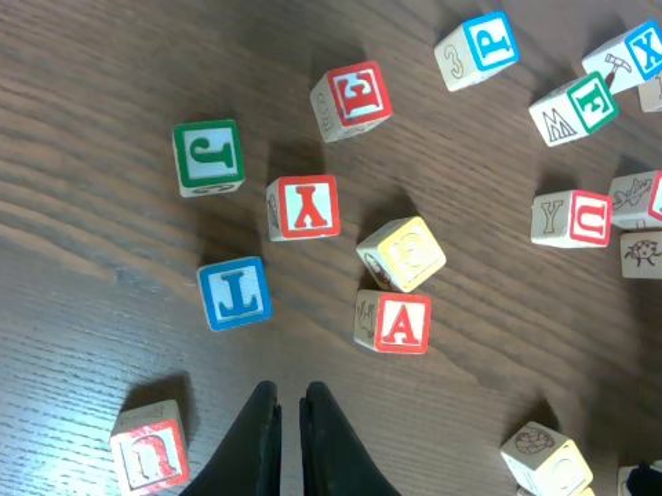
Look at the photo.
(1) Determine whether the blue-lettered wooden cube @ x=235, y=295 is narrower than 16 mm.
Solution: No.
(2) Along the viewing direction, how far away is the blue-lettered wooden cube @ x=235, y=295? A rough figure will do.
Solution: Around 0.21 m.
